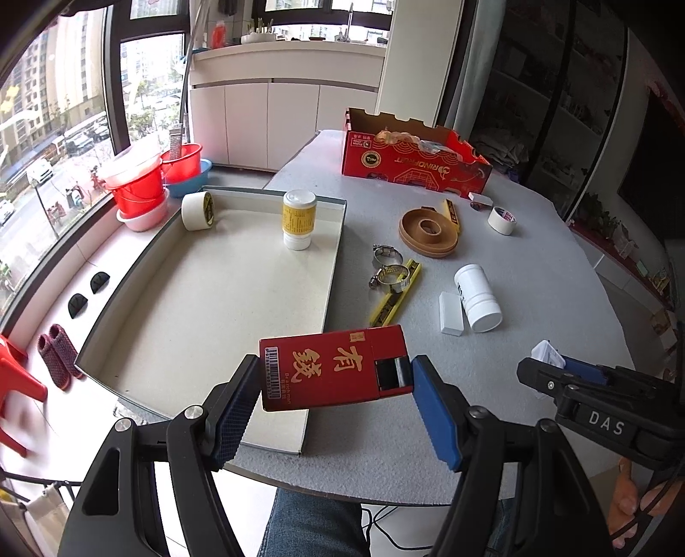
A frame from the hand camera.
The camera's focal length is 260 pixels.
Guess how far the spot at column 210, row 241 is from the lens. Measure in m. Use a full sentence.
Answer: Seen from the camera, the spot at column 210, row 241 lies at a depth of 0.290 metres.
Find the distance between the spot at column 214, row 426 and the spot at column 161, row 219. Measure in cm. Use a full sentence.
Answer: Measured in 3D, the distance from the spot at column 214, row 426 to the spot at column 161, row 219 is 146.4 centimetres.
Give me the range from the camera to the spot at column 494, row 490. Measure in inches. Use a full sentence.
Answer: From the lens, the spot at column 494, row 490 is about 1.6 inches away.
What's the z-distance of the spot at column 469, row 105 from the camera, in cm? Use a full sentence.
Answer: The depth of the spot at column 469, row 105 is 73.1 centimetres.
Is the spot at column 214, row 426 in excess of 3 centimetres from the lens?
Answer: Yes
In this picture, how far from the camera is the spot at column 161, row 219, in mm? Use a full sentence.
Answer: The distance between the lens and the spot at column 161, row 219 is 1143 millimetres.
